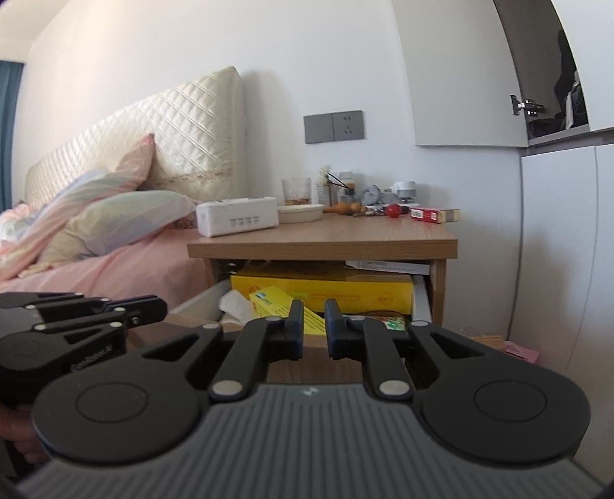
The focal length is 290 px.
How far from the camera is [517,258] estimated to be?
697 millimetres

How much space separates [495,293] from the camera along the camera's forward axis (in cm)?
73.5

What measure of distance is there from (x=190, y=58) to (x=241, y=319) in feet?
3.229

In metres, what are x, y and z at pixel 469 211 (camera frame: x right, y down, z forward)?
(0.444, -0.074, 0.720)

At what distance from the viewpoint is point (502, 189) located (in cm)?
67.8

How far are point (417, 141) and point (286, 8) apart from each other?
63.0 cm

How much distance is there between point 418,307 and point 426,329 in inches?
10.53

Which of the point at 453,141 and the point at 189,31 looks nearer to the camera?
the point at 453,141

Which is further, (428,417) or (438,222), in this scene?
(438,222)

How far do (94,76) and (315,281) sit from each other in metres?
1.603

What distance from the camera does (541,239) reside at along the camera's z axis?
556 millimetres

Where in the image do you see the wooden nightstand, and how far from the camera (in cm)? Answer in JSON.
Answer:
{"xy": [326, 240], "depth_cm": 36.9}

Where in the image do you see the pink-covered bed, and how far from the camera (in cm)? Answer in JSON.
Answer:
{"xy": [115, 265], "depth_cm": 40.4}

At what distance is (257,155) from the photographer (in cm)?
85.3

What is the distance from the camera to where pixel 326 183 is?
742 mm

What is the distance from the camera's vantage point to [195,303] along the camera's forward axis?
14.83 inches

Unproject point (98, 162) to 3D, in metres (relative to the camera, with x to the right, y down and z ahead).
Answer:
(-0.843, -0.294, 0.864)

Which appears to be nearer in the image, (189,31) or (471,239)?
(471,239)

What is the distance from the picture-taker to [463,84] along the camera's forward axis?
0.630 m
